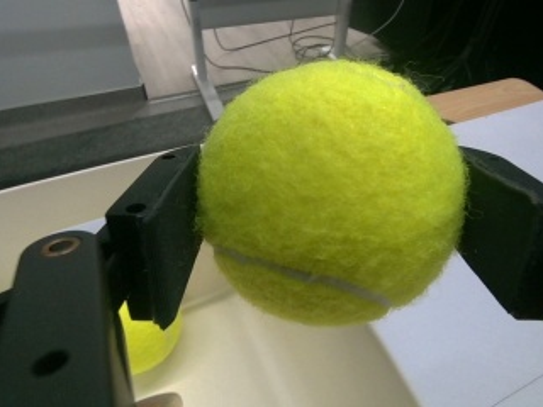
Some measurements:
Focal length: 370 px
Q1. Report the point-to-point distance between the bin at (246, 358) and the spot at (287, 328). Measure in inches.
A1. The distance from the bin at (246, 358) to the spot at (287, 328) is 1.7 in.

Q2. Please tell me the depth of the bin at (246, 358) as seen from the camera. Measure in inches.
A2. Along the camera's viewing axis, the bin at (246, 358) is 11.2 in out.

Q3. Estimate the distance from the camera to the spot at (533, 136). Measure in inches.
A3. Seen from the camera, the spot at (533, 136) lies at a depth of 19.5 in.

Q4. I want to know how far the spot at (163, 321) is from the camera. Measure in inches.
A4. The distance between the camera and the spot at (163, 321) comes out to 3.4 in.

